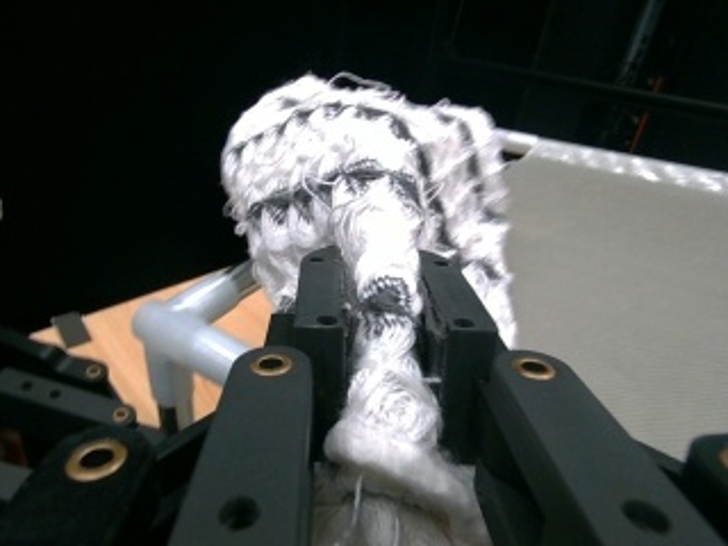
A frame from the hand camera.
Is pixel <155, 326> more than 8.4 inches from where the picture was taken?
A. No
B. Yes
A. No
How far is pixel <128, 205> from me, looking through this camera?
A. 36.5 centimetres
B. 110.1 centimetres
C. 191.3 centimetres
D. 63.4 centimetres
B. 110.1 centimetres
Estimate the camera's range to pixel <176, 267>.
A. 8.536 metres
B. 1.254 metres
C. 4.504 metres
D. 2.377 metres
B. 1.254 metres
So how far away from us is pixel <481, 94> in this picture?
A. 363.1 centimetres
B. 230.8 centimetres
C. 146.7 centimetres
C. 146.7 centimetres
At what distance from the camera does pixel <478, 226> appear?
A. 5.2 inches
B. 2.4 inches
A. 5.2 inches
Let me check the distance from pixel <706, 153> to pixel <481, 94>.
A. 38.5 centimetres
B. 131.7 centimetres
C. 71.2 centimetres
C. 71.2 centimetres
